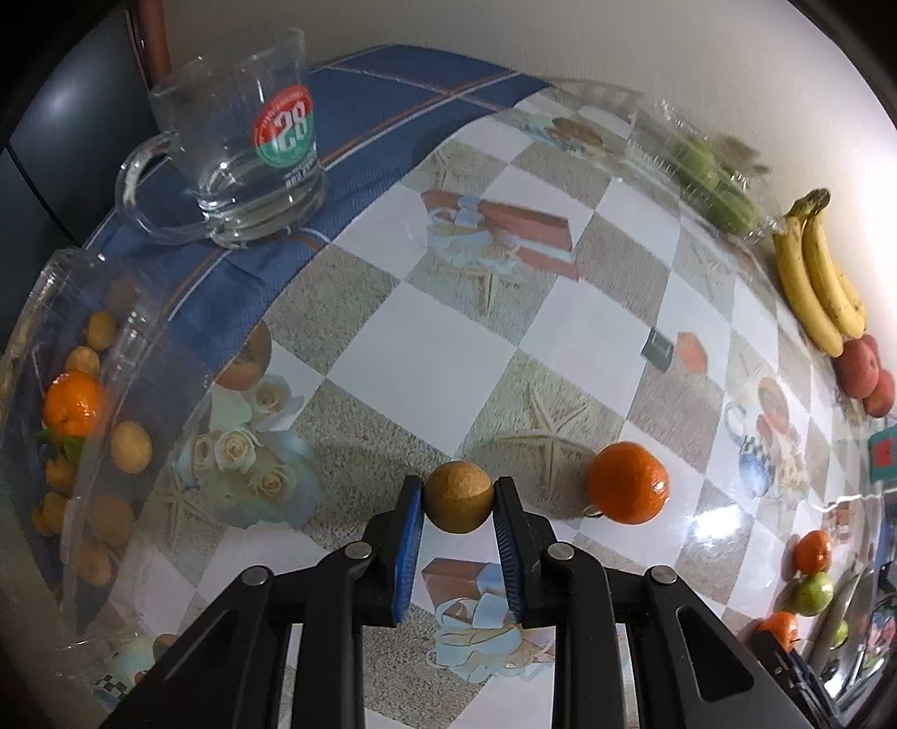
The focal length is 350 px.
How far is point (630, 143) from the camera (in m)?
0.251
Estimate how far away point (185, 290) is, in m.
0.151
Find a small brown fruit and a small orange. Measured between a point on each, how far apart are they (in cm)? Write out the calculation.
Small brown fruit: pixel (459, 496), depth ≈ 11.0 cm
Small orange: pixel (628, 482), depth ≈ 11.8 cm
Gap in the image plane ≈ 6.6 cm
Depth gap = 11.8 − 11.0 = 0.8 cm
Straight-line distance = √(gap in the image plane² + depth gap²) = √(6.6² + 0.8²) = 6.6 cm
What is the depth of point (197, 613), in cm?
10.4
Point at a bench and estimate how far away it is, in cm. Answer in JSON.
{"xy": [449, 359], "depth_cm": 15.7}
